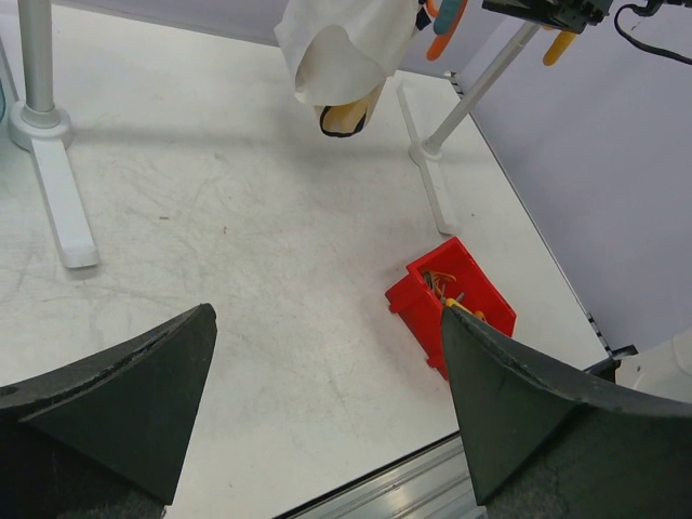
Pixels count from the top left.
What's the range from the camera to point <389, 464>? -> 48.7 cm
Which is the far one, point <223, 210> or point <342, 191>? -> Point <342, 191>
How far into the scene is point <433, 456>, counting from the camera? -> 51.7 cm
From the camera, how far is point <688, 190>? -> 71.8 cm
